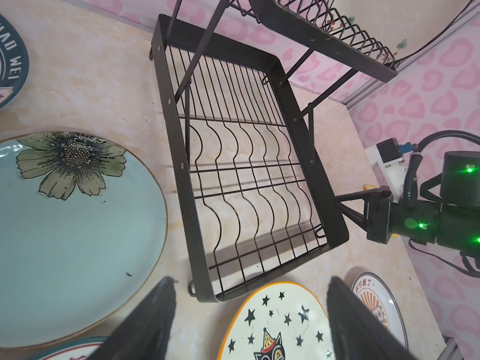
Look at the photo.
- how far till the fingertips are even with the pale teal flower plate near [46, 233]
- Estimated 12 centimetres.
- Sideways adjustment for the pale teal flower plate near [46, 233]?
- 21 centimetres to the left to line up with the pale teal flower plate near [46, 233].
